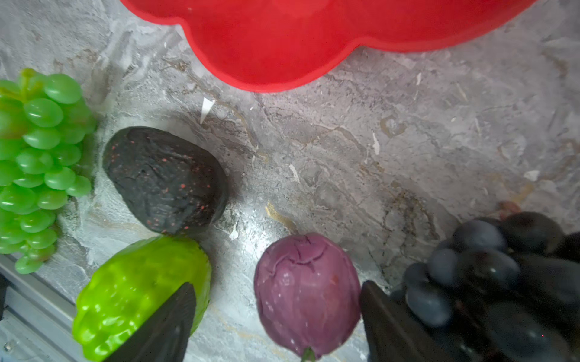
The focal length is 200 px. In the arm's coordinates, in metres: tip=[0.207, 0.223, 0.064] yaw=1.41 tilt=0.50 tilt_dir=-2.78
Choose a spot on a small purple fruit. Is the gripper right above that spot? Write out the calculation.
Small purple fruit: pixel (307, 284)
Spot straight below the gripper: (280, 294)
Offset right in the image ~ 0.013 m
Offset up in the image ~ 0.008 m
Image right, in the arm's axes = (cos(yaw), sin(yaw)) = (cos(1.41), sin(1.41)) = (0.160, 0.987)
Image up, in the arm's axes = (-sin(yaw), cos(yaw)) = (-0.987, 0.160)
Move = offset right * image right + offset up * image up = 0.013 * (0.160, 0.987) + 0.008 * (-0.987, 0.160) = (-0.006, 0.014) m
New position = tip + move = (0.207, 0.223) + (-0.006, 0.014) = (0.201, 0.237) m
Length of the move = sqrt((-0.006)**2 + 0.014**2) = 0.015 m
Lined up (within 0.02 m)? 0.015 < 0.02, so yes
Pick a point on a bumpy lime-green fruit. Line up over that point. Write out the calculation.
Bumpy lime-green fruit: pixel (133, 283)
Spot straight below the gripper: (280, 294)
Offset right in the image ~ -0.082 m
Offset up in the image ~ -0.005 m (measured in the arm's xy plane; from this camera angle, the point appears above the landing spot)
Image right, in the arm's axes = (cos(yaw), sin(yaw)) = (cos(1.41), sin(1.41)) = (0.160, 0.987)
Image up, in the arm's axes = (-sin(yaw), cos(yaw)) = (-0.987, 0.160)
Move = offset right * image right + offset up * image up = -0.082 * (0.160, 0.987) + (-0.005) * (-0.987, 0.160) = (-0.008, -0.082) m
New position = tip + move = (0.207, 0.223) + (-0.008, -0.082) = (0.199, 0.141) m
Length of the move = sqrt((-0.008)**2 + (-0.082)**2) = 0.082 m
Lined up to begin with (within 0.02 m)? 0.082 >= 0.02, so no
